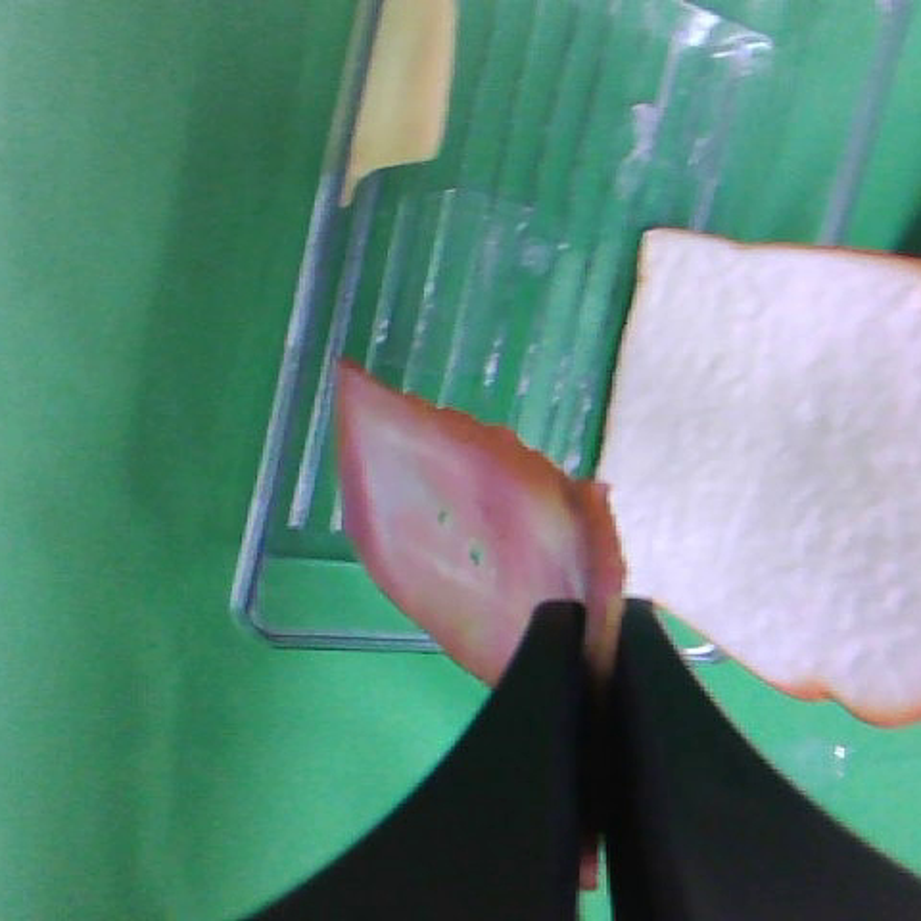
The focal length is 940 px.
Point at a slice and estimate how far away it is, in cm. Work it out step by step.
Location: (849, 436)
Edges: (795, 694), (890, 257)
Apparent size = √((890 - 795)² + (694 - 257)²) = 447 px
Physical size ≈ 10.1 cm
Depth = focal length · physical size / apparent size = 940 · 10.1 / 447 = 21.2 cm
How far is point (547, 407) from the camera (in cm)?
28.2
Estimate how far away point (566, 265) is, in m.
0.28
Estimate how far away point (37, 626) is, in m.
0.24
